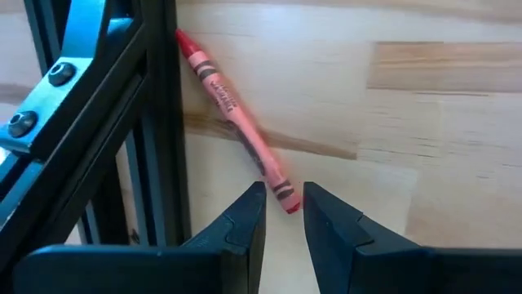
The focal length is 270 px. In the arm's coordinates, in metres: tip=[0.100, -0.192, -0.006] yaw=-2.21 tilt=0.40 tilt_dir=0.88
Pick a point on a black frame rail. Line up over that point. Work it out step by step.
Black frame rail: pixel (159, 122)
Where the gripper would land: (291, 189)
Offset right in the picture ≈ -0.059 m
Offset up in the picture ≈ 0.026 m
Picture right, in the arm's axes = (cos(yaw), sin(yaw)) = (cos(-2.21), sin(-2.21)) = (-0.597, -0.803)
Picture up, in the arm's axes = (-sin(yaw), cos(yaw)) = (0.803, -0.597)
Move = offset right · picture right + offset up · picture up = -0.059 · (-0.597, -0.803) + 0.026 · (0.803, -0.597) = (0.056, 0.032) m
Target = tip + move = (0.100, -0.192) + (0.056, 0.032) = (0.156, -0.160) m
Distance to move = √(0.056² + 0.032²) = 0.064 m
Already lined up (within 0.02 m)? 0.064 ≥ 0.02, so no
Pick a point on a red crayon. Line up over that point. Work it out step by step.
Red crayon: pixel (232, 114)
Where the gripper would land: (291, 189)
Offset right in the picture ≈ -0.027 m
Offset up in the picture ≈ 0.030 m
Picture right, in the arm's axes = (cos(yaw), sin(yaw)) = (cos(-2.21), sin(-2.21)) = (-0.597, -0.803)
Picture up, in the arm's axes = (-sin(yaw), cos(yaw)) = (0.803, -0.597)
Move = offset right · picture right + offset up · picture up = -0.027 · (-0.597, -0.803) + 0.030 · (0.803, -0.597) = (0.040, 0.004) m
Target = tip + move = (0.100, -0.192) + (0.040, 0.004) = (0.140, -0.188) m
Distance to move = √(0.040² + 0.004²) = 0.040 m
Already lined up (within 0.02 m)? 0.040 ≥ 0.02, so no
